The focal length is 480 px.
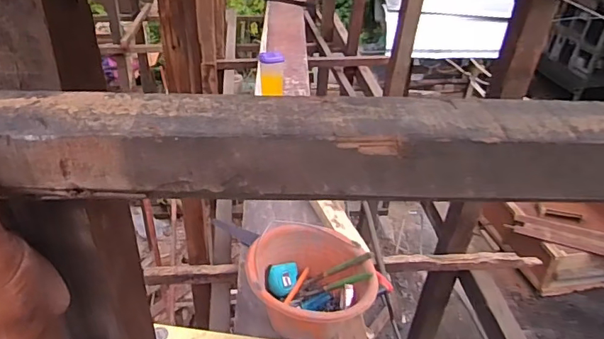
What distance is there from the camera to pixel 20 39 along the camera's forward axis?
24.4 centimetres

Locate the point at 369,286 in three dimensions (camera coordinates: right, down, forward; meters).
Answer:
(0.130, 0.226, 0.930)

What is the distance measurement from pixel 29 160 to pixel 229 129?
0.10 metres

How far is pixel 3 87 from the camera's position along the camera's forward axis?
0.841 ft

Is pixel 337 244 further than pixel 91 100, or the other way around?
pixel 337 244

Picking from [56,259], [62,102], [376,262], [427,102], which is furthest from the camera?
[376,262]

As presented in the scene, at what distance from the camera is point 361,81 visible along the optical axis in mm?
2362

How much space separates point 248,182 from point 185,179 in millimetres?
32

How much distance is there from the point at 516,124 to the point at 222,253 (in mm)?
1139

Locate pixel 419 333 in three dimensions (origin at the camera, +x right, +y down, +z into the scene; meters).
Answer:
(0.346, 0.487, 1.437)

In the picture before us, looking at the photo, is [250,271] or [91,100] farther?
[250,271]

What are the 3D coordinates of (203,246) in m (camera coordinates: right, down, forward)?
(-0.248, 0.194, 1.196)

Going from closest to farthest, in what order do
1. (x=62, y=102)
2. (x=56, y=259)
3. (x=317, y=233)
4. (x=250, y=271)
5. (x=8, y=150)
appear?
(x=8, y=150) < (x=62, y=102) < (x=56, y=259) < (x=250, y=271) < (x=317, y=233)

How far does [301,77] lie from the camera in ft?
7.03

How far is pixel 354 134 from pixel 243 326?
2.929 feet

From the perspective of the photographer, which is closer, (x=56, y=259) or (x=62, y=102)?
(x=62, y=102)

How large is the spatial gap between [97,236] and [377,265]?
3.188 feet

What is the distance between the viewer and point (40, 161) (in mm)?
227

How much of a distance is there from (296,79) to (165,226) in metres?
0.84

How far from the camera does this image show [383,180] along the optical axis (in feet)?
0.82

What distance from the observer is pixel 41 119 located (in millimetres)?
228

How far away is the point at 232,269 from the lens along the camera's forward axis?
1.21 meters

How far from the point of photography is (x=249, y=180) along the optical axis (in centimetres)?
24.5
